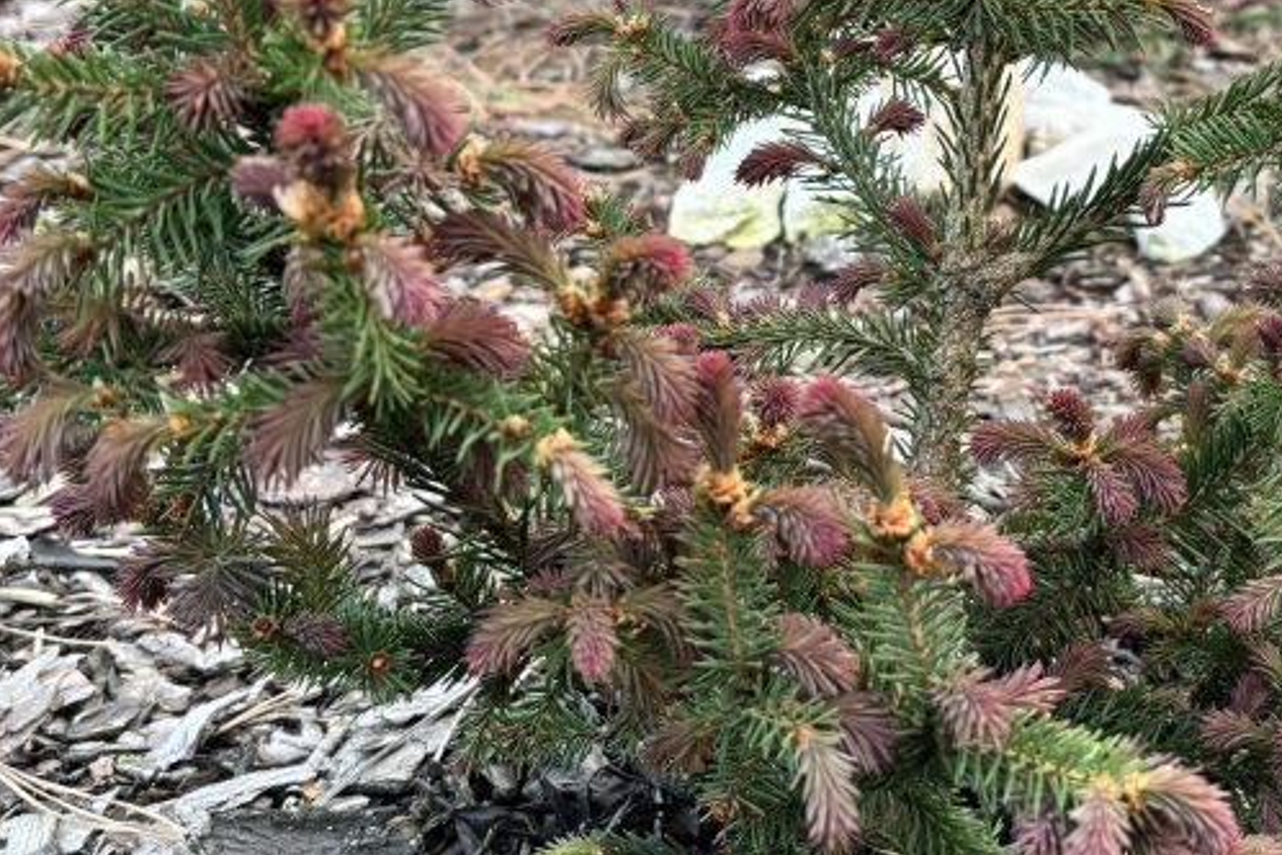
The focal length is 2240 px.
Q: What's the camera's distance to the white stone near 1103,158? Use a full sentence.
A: Looking through the camera, the white stone near 1103,158 is about 40.4 inches away.
